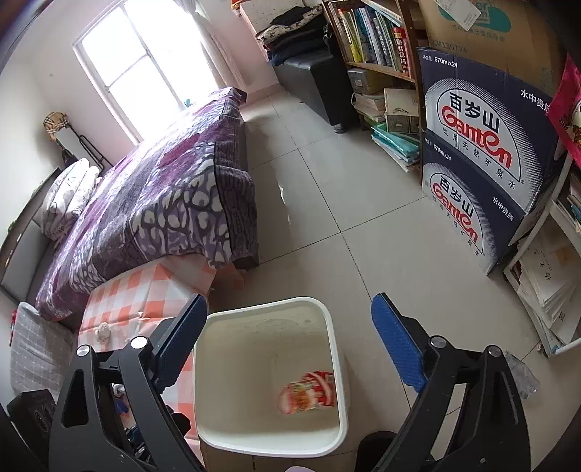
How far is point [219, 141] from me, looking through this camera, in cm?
I'd say 63.0 centimeters.
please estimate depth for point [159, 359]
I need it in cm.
It's about 6.3 centimeters away.
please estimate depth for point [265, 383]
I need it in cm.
Approximately 43.6 centimeters.
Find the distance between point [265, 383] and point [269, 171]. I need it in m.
They're about 0.884 meters apart.
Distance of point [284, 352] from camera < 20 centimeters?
no
